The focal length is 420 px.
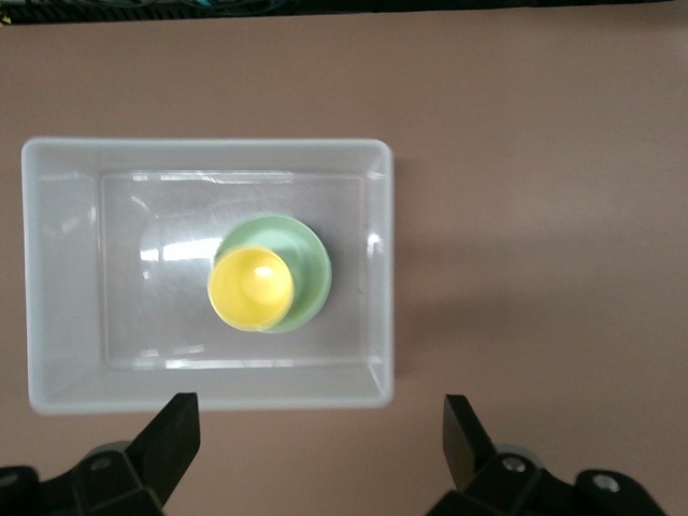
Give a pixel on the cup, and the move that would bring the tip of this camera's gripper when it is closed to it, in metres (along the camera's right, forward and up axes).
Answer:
[253,286], offset (-0.075, 0.213, 0.041)

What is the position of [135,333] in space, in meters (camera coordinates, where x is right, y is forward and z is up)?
(-0.235, 0.461, -0.079)

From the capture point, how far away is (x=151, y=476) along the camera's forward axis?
0.382 ft

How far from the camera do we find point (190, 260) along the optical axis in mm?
462

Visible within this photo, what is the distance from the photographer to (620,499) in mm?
90

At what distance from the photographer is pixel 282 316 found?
0.382 meters

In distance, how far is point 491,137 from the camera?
0.475 m

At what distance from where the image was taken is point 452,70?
470 mm

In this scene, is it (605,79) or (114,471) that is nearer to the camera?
(114,471)

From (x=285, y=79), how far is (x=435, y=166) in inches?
7.64

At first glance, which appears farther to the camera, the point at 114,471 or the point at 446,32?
the point at 446,32

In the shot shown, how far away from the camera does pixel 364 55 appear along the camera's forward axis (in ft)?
1.524

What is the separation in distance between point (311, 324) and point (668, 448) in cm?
45.3

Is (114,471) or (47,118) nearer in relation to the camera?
(114,471)

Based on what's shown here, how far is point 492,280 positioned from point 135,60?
0.467 metres

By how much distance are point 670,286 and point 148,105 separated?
635mm

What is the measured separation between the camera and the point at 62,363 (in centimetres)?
39.6

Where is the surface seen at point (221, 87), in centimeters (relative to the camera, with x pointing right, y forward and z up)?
(-13.8, 45.8, 19.3)
